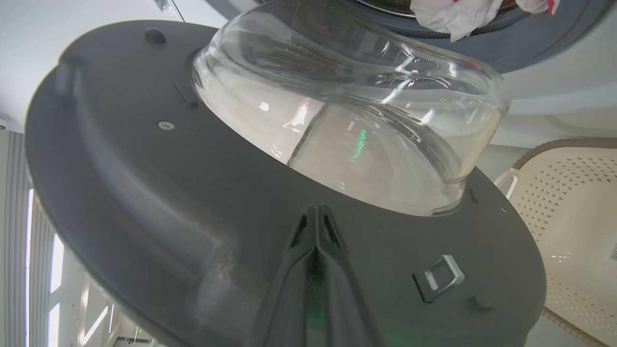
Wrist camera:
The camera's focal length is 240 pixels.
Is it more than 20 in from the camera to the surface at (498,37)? Nope.
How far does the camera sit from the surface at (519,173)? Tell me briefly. Along the camera's viewing axis, the surface at (519,173) is 14.9 in out.
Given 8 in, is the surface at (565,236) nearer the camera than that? Nope.
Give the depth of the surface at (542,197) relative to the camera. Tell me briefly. The camera is separated from the surface at (542,197) by 15.9 in.
